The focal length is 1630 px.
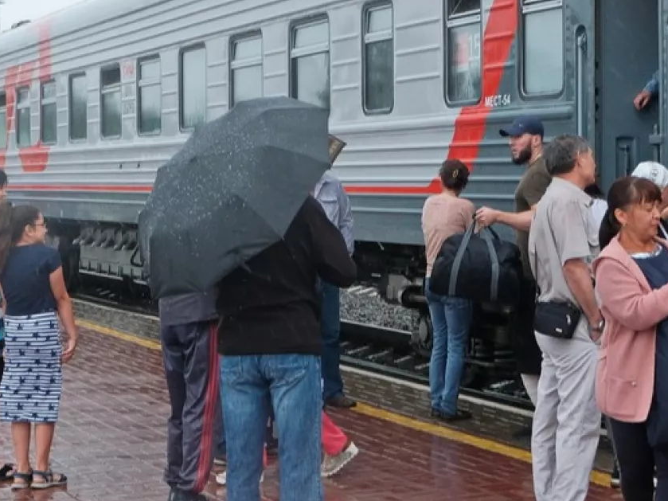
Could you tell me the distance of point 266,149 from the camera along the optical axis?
5.92 m

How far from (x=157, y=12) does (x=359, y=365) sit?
5.48m

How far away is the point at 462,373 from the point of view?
1111 cm

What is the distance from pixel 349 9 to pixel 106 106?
6.97 meters

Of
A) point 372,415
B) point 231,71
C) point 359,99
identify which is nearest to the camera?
point 372,415

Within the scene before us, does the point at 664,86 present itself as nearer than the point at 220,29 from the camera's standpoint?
Yes

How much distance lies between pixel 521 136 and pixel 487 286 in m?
0.85

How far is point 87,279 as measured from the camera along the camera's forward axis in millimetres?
24920

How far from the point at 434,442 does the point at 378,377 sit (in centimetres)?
301

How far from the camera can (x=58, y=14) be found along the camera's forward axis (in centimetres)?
2161

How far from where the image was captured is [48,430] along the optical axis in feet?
27.9

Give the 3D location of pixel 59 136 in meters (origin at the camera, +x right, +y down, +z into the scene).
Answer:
(-3.53, -1.47, 21.26)

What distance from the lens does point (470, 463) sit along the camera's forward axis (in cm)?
874

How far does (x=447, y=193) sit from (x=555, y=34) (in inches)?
49.3

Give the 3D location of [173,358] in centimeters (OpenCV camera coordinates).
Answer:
(-78, 53, 807)

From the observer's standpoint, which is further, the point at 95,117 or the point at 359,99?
the point at 95,117

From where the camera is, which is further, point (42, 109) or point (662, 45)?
point (42, 109)

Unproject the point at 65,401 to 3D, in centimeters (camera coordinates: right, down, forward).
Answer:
(-185, 105, 1147)

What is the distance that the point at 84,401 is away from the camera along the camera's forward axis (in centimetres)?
1152

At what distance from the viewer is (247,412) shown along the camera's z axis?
242 inches

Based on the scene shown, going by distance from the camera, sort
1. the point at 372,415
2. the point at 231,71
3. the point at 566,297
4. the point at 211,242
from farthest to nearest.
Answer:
the point at 231,71
the point at 372,415
the point at 566,297
the point at 211,242

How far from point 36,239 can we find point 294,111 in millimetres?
2797

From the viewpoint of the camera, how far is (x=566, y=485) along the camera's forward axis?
6.92 m
